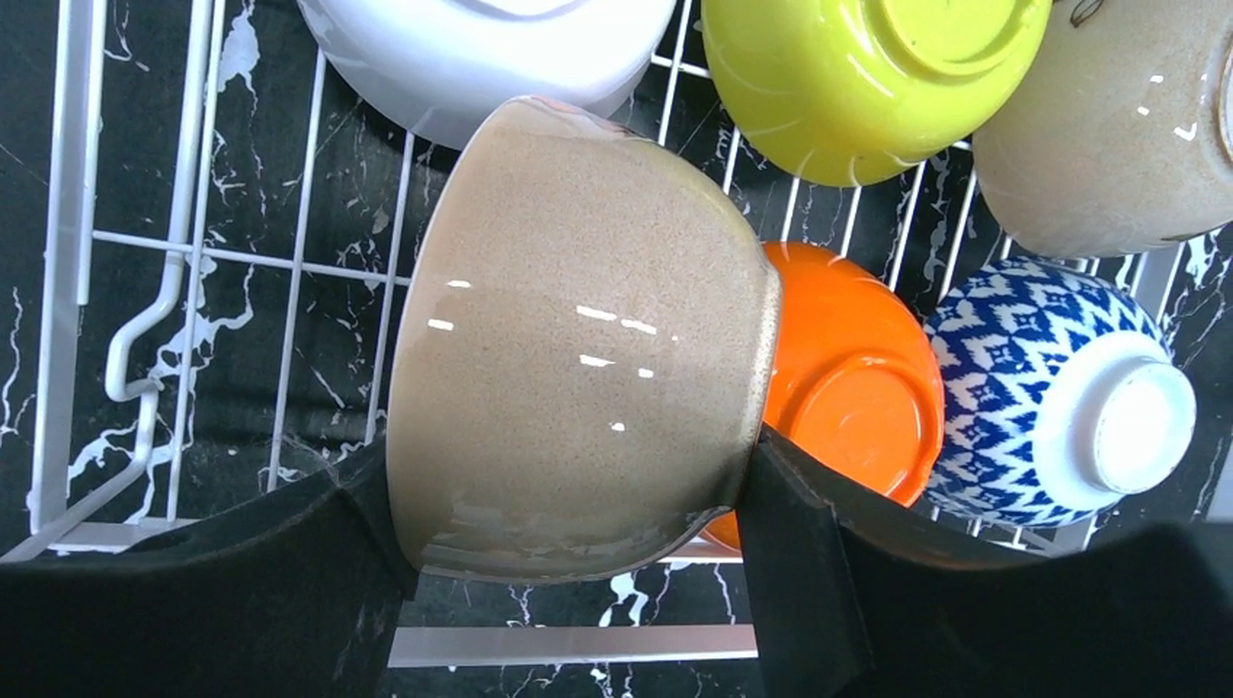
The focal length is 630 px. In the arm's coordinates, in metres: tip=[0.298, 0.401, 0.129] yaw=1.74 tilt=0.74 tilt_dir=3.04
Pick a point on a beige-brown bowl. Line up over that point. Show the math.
Beige-brown bowl: pixel (583, 356)
Spot straight below the gripper: (584, 429)
Gap right in the picture ≈ -0.009 m
Gap up in the picture ≈ 0.025 m
Picture right, in the arm's axes = (cos(yaw), sin(yaw)) = (cos(1.74), sin(1.74)) = (-0.168, 0.986)
Picture up, in the arm's axes = (-sin(yaw), cos(yaw)) = (-0.986, -0.168)
Move = gap right × picture right + gap up × picture up = -0.009 × (-0.168, 0.986) + 0.025 × (-0.986, -0.168) = (-0.023, -0.013) m
New position = tip + move = (0.298, 0.401) + (-0.023, -0.013) = (0.275, 0.388) m
Distance to move = √((-0.023)² + (-0.013)²) = 0.026 m
Lined up already (within 0.02 m)? 0.026 ≥ 0.02, so no
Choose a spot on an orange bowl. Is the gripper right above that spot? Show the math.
Orange bowl: pixel (854, 399)
Spot straight below the gripper: (584, 429)
Gap right in the picture ≈ 0.085 m
Gap up in the picture ≈ -0.002 m
Picture right, in the arm's axes = (cos(yaw), sin(yaw)) = (cos(1.74), sin(1.74)) = (-0.168, 0.986)
Picture up, in the arm's axes = (-sin(yaw), cos(yaw)) = (-0.986, -0.168)
Move = gap right × picture right + gap up × picture up = 0.085 × (-0.168, 0.986) + (-0.002) × (-0.986, -0.168) = (-0.012, 0.084) m
New position = tip + move = (0.298, 0.401) + (-0.012, 0.084) = (0.286, 0.485) m
Distance to move = √((-0.012)² + 0.084²) = 0.085 m
Lined up (within 0.02 m)? 0.085 ≥ 0.02, so no
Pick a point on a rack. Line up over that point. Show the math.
Rack: pixel (66, 531)
Spot straight below the gripper: (584, 429)
Gap right in the picture ≈ -0.137 m
Gap up in the picture ≈ -0.034 m
Picture right, in the arm's axes = (cos(yaw), sin(yaw)) = (cos(1.74), sin(1.74)) = (-0.168, 0.986)
Picture up, in the arm's axes = (-sin(yaw), cos(yaw)) = (-0.986, -0.168)
Move = gap right × picture right + gap up × picture up = -0.137 × (-0.168, 0.986) + (-0.034) × (-0.986, -0.168) = (0.057, -0.129) m
New position = tip + move = (0.298, 0.401) + (0.057, -0.129) = (0.355, 0.272) m
Distance to move = √(0.057² + (-0.129)²) = 0.141 m
Lined up already (within 0.02 m)? 0.141 ≥ 0.02, so no
